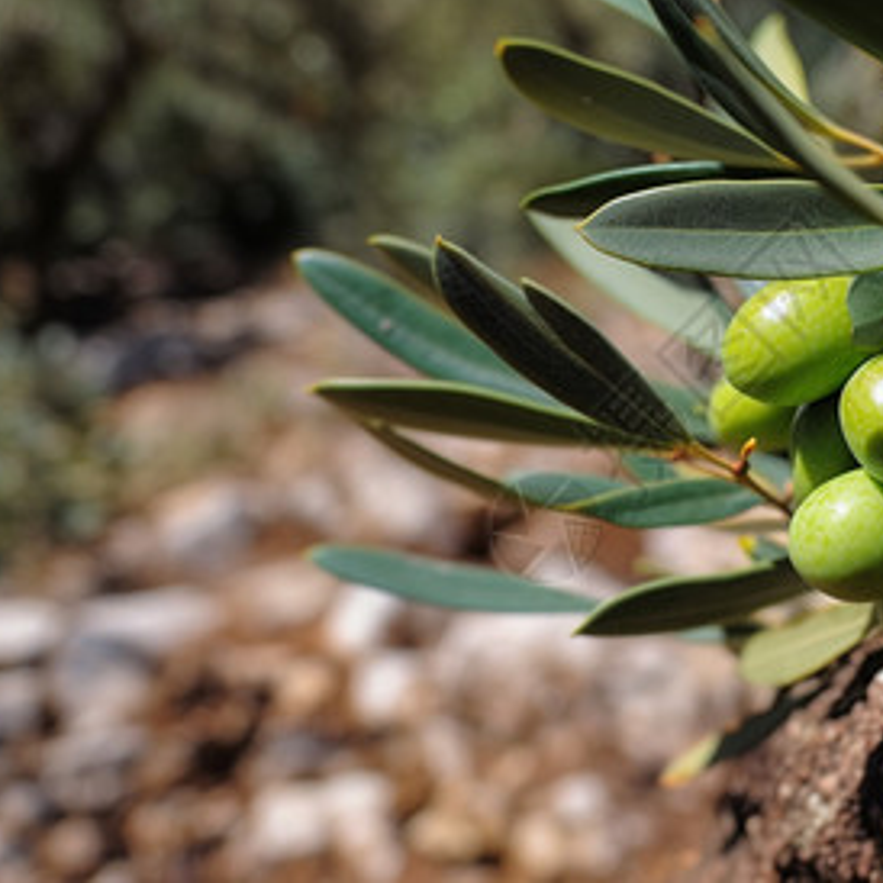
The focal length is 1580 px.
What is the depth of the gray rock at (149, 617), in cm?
133.9
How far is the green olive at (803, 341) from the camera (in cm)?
25.9
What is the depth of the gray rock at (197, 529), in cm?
158.9
